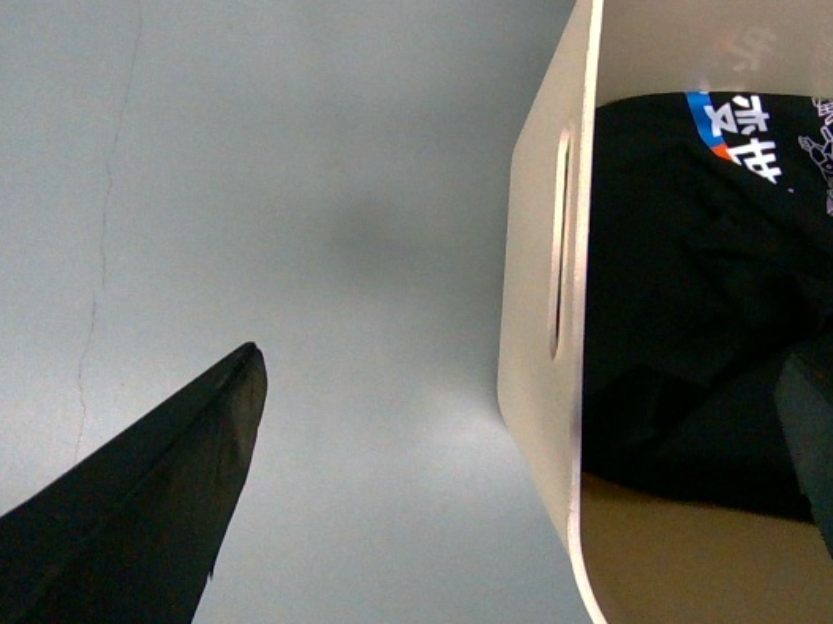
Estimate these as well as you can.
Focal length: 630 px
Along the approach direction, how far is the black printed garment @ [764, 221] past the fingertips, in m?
0.233m.

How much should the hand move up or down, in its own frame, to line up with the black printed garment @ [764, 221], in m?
Down 0.092m.

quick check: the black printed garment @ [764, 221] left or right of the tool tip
Right.

